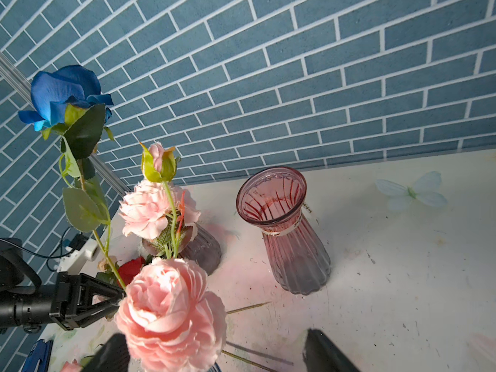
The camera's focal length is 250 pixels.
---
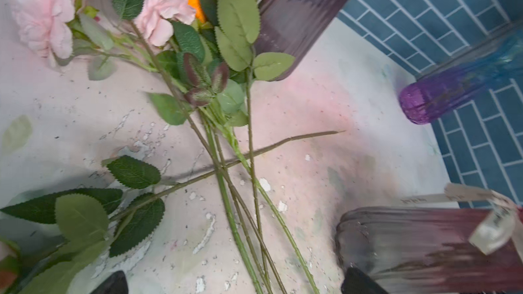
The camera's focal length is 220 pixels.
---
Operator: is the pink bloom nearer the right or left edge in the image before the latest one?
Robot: Left
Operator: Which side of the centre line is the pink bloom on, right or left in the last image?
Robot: Left
